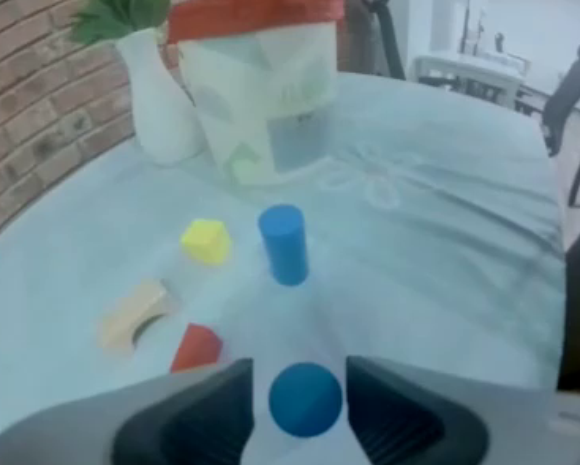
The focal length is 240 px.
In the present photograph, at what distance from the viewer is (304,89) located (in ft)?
0.744

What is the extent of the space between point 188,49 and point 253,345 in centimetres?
28.0

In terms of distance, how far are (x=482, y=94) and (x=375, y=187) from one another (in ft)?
5.542

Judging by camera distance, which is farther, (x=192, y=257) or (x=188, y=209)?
(x=188, y=209)

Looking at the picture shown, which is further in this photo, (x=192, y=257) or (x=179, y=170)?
(x=179, y=170)

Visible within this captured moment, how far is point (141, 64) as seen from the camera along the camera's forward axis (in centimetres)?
26.4

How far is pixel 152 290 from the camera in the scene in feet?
0.552

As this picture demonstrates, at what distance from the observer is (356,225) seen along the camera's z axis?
237mm

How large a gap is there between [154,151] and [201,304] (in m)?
0.288

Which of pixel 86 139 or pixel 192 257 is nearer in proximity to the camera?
pixel 192 257

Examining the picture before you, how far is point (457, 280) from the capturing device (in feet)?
0.588

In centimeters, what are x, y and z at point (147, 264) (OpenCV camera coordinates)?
(-15.1, 3.4, 23.0)

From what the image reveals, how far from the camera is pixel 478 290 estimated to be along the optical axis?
0.170m

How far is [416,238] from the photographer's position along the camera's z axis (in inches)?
8.55

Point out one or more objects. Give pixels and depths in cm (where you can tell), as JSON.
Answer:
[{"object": "container", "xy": [264, 79], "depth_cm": 20.8}, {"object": "tan block", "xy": [136, 312], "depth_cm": 15.7}, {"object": "yellow block", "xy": [204, 241], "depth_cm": 19.9}, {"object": "red block", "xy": [196, 345], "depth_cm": 13.6}, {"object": "tall blue block", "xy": [285, 241], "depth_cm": 16.2}, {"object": "blue ball", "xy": [304, 400]}]

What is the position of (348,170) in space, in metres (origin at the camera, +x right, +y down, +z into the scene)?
(0.077, -0.083, 0.306)

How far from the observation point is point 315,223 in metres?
0.244

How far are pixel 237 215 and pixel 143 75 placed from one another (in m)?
0.255
